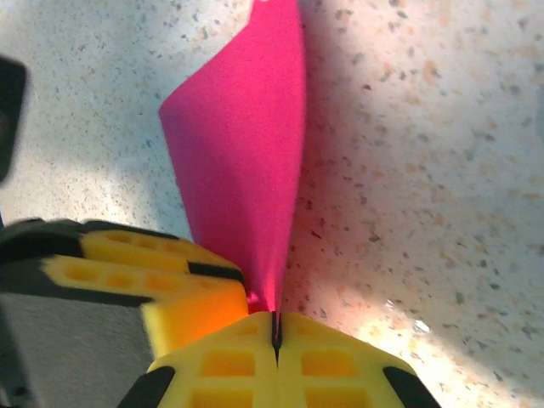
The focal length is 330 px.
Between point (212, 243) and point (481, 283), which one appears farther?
point (212, 243)

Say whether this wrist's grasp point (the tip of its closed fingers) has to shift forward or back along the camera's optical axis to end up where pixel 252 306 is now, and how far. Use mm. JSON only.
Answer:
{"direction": "forward", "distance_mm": 37}

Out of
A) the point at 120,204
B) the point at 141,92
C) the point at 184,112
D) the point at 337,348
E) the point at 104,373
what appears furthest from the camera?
the point at 120,204

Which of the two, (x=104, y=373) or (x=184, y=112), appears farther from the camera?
(x=184, y=112)

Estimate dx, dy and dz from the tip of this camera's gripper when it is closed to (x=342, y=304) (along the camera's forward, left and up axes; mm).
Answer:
(17, -22, 2)

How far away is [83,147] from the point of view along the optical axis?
0.777 feet

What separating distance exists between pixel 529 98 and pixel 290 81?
6.1 centimetres

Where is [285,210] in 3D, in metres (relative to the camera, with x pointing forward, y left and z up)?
(0.112, -0.004, -0.001)

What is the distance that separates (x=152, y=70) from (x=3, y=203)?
0.505 meters

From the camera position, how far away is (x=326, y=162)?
0.103 m

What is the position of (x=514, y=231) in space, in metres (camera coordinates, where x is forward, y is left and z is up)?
(0.074, -0.054, -0.005)

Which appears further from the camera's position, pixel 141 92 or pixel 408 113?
pixel 141 92

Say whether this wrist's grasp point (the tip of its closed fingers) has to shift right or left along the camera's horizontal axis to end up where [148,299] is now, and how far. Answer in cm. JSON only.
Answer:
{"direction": "left", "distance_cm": 3.6}

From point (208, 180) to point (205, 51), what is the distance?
51 mm

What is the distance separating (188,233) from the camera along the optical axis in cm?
16.6

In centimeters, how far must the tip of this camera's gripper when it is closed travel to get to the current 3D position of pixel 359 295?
2.9

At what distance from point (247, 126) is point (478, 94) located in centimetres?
6.8

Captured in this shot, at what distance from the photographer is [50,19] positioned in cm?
23.2

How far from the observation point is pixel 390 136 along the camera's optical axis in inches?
3.48

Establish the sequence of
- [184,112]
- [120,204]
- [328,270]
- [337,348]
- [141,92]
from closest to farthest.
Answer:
[337,348]
[328,270]
[184,112]
[141,92]
[120,204]

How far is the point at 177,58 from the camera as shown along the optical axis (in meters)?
0.143

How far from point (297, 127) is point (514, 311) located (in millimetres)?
74

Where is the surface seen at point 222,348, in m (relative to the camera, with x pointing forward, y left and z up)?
(0.069, 0.011, -0.029)

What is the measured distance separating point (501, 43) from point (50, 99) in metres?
0.305

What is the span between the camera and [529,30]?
66 mm

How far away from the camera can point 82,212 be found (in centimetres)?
26.7

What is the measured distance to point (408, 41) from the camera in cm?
8.1
